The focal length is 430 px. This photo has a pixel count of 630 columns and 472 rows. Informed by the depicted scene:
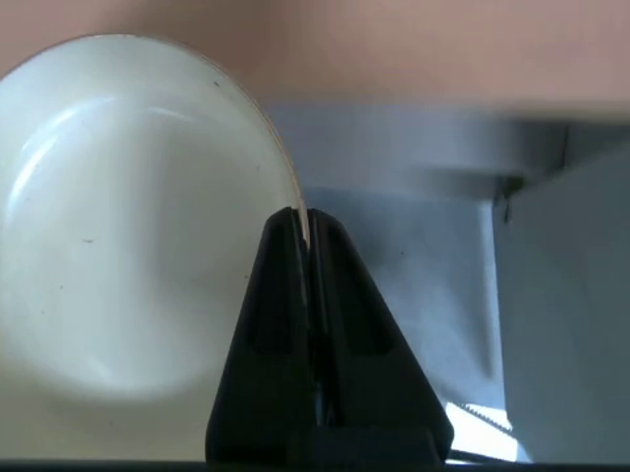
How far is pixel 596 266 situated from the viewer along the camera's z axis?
1.252 ft

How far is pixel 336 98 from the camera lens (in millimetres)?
204

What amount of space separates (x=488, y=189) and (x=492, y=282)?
9.89 inches

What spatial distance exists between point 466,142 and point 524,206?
5.70 inches

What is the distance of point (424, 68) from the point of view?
0.199 meters

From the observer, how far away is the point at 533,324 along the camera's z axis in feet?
1.884

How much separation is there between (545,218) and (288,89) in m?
0.417

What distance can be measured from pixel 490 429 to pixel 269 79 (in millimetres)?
956

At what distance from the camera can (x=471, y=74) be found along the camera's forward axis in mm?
196

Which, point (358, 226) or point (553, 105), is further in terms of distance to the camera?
point (358, 226)

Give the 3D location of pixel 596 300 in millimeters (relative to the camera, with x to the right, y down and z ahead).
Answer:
(232, 54, 383)

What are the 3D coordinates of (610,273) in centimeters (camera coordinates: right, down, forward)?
(22.6, 2.9, 35.5)

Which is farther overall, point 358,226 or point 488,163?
point 358,226

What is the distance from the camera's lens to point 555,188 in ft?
1.612

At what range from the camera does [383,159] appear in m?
0.554

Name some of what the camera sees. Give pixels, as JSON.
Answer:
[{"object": "shallow cream ceramic plate", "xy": [103, 224]}]

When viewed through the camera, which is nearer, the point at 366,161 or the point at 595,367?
the point at 595,367

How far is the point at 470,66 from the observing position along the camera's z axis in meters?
0.196
